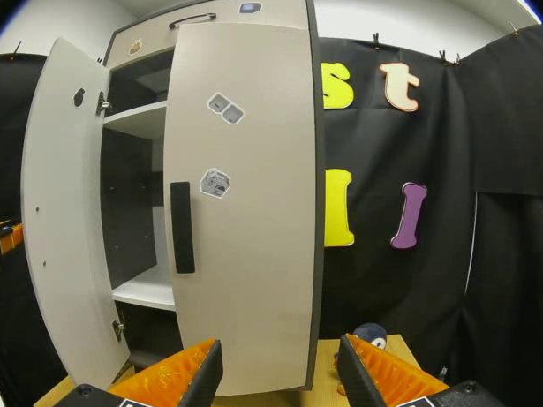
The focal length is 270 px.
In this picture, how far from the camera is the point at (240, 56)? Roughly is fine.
It's 17 inches away.
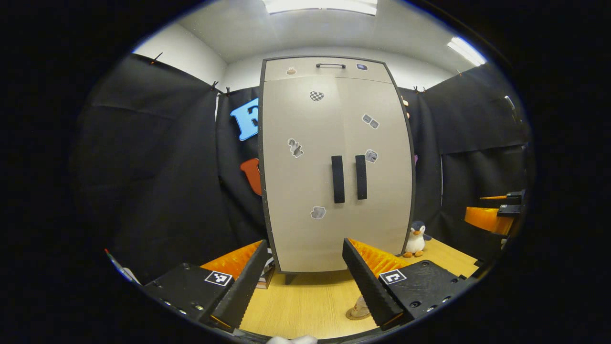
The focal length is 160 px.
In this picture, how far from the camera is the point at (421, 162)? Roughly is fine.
It's 38 inches away.
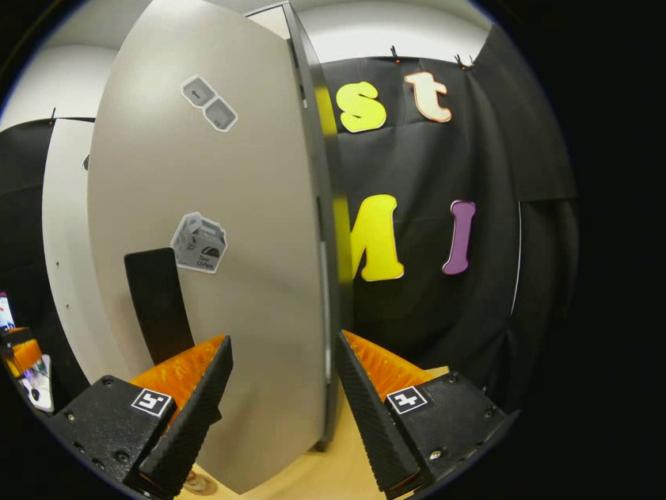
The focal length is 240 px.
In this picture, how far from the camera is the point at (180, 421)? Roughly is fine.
It's 2 inches away.
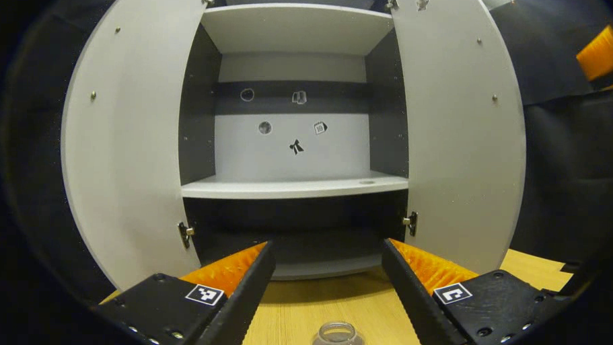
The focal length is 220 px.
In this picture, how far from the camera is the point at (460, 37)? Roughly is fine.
It's 8 inches away.
